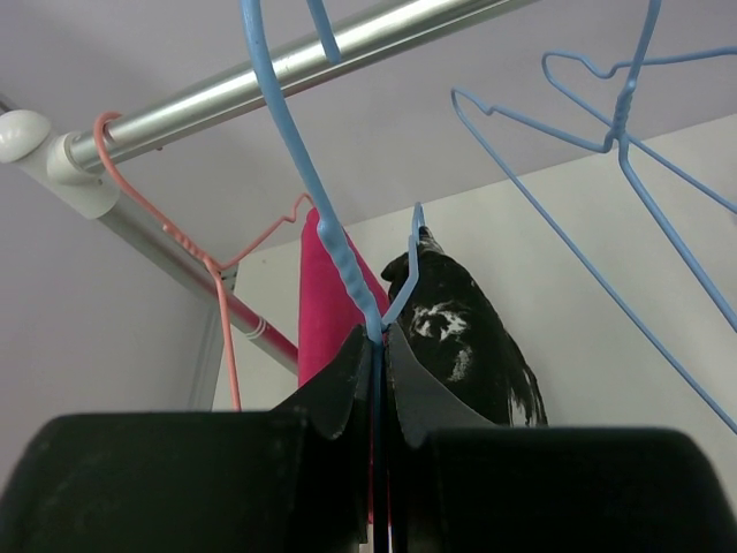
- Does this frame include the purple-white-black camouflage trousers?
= No.
